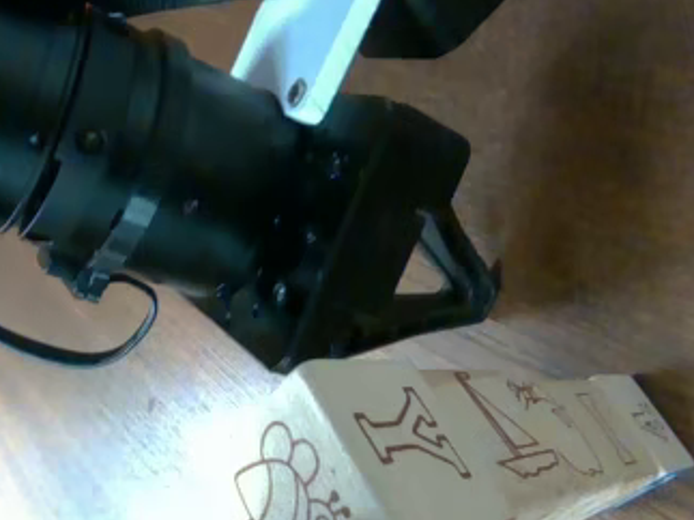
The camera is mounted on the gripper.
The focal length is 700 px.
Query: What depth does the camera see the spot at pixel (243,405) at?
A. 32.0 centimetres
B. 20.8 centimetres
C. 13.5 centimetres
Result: A
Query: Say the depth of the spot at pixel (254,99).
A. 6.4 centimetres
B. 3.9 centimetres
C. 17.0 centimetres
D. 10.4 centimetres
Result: C
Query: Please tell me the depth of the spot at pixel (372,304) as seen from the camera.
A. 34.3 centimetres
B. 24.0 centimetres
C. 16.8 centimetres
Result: C
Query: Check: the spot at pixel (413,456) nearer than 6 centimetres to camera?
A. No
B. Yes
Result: A
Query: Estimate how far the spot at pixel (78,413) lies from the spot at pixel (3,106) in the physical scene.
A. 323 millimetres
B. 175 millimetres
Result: A
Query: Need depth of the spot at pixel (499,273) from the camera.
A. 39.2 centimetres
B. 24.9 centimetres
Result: B
